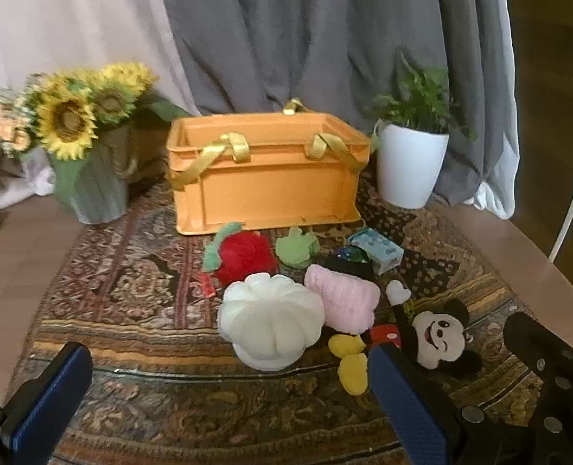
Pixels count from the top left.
What's the depth to the sunflower vase located at (95, 190)?
Answer: Approx. 47.2 centimeters
please estimate depth for the small green plush located at (296, 248)
Answer: Approx. 43.6 centimeters
The white potted plant located at (410, 168) and the pink plush located at (343, 298): which of them is farther from the lens?
Answer: The white potted plant
Does the patterned rug located at (136, 293) or the spot at (498, 133) sit farther from the camera?
Answer: The spot at (498, 133)
